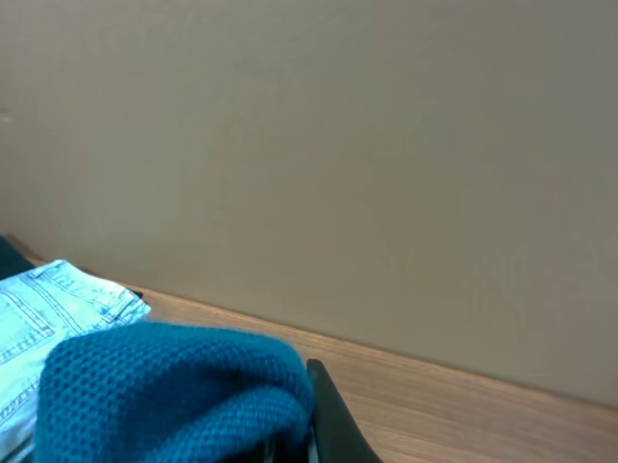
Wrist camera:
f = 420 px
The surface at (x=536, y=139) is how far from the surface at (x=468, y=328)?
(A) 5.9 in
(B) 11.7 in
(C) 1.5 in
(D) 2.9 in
(B) 11.7 in
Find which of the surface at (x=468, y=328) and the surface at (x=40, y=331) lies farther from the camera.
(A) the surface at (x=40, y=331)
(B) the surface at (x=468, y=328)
(B) the surface at (x=468, y=328)
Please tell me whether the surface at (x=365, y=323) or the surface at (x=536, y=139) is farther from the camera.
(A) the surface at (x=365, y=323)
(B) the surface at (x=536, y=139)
(A) the surface at (x=365, y=323)
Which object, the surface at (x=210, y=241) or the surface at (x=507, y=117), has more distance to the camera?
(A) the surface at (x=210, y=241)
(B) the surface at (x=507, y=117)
(A) the surface at (x=210, y=241)
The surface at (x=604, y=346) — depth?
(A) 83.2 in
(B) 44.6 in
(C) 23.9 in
(C) 23.9 in
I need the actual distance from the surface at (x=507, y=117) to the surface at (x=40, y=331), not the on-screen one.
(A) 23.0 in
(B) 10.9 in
(A) 23.0 in
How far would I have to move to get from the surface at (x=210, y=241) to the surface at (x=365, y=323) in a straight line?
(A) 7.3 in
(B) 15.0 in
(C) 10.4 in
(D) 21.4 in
(C) 10.4 in
